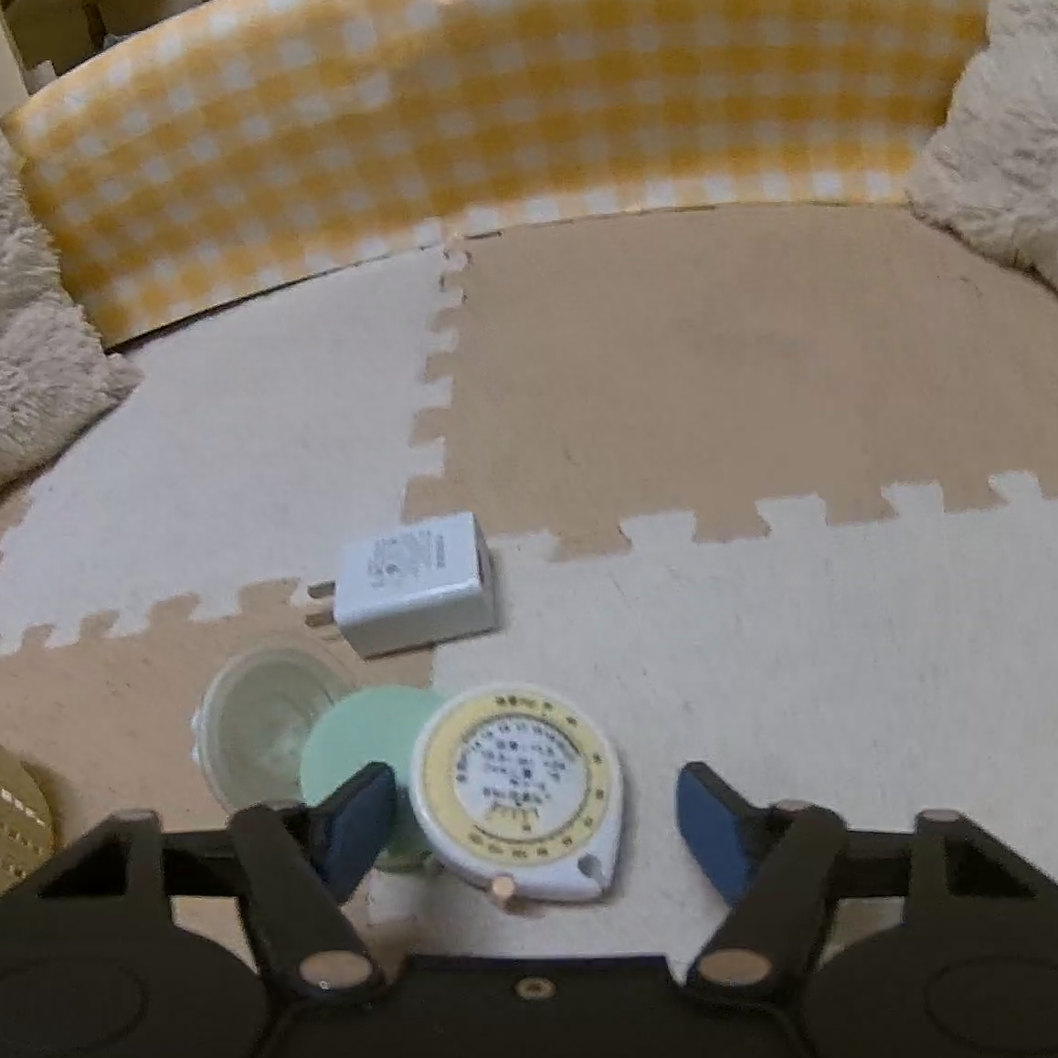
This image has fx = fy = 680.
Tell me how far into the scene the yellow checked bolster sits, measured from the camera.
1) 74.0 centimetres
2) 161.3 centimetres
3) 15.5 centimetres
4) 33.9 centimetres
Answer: 4
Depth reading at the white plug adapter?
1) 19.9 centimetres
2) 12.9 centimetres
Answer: 1
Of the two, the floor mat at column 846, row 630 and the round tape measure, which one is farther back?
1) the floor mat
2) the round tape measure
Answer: 1
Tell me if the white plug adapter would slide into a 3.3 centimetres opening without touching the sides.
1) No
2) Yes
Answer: 1
